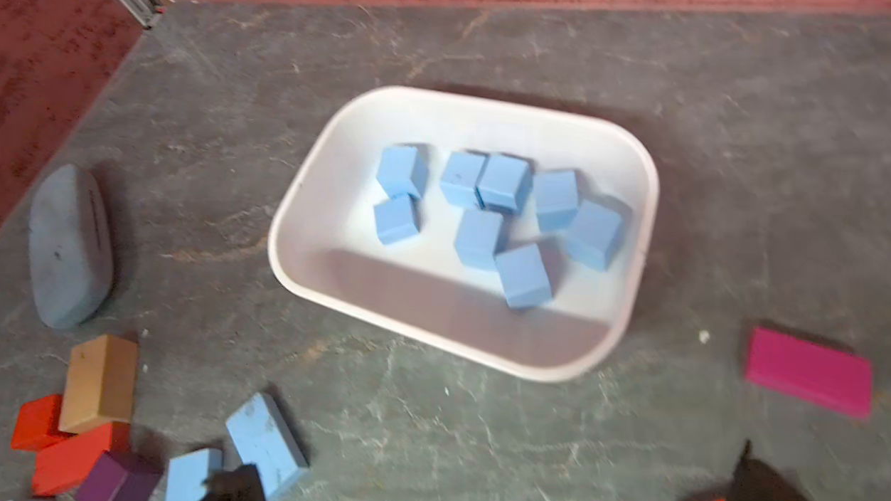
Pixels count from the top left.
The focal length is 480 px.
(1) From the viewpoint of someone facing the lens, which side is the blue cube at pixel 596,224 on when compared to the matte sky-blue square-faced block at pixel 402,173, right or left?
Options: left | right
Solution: left
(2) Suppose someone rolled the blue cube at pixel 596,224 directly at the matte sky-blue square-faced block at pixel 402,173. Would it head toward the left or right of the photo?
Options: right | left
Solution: left
